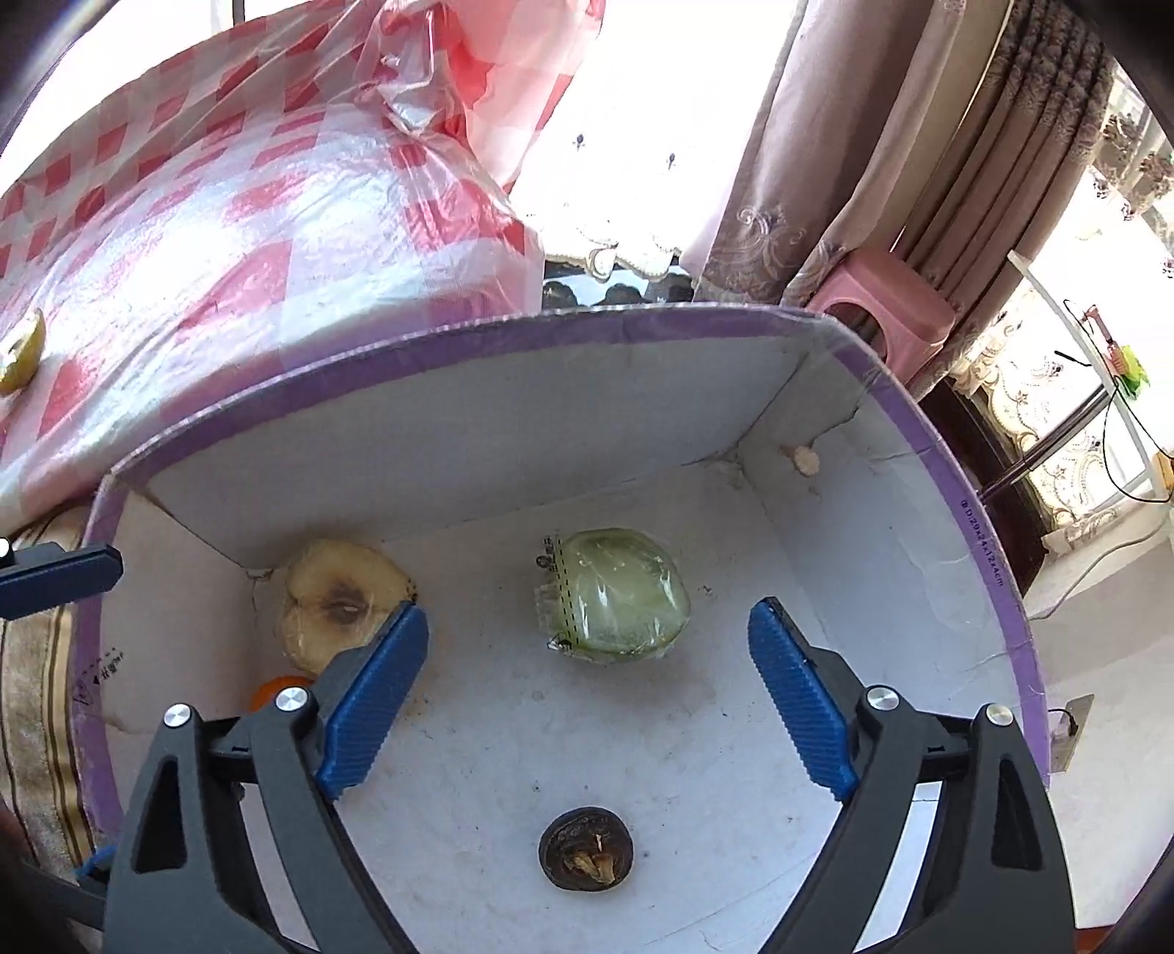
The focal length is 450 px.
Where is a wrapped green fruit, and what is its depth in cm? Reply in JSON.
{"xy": [617, 595], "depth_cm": 17.5}
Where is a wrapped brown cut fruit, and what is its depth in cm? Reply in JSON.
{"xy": [338, 602], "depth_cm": 16.2}
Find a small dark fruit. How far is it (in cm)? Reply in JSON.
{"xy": [585, 850], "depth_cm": 13.9}
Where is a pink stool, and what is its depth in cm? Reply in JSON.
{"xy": [881, 301], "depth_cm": 72.5}
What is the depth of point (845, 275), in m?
0.767
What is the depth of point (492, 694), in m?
0.184
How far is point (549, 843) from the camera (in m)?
0.142
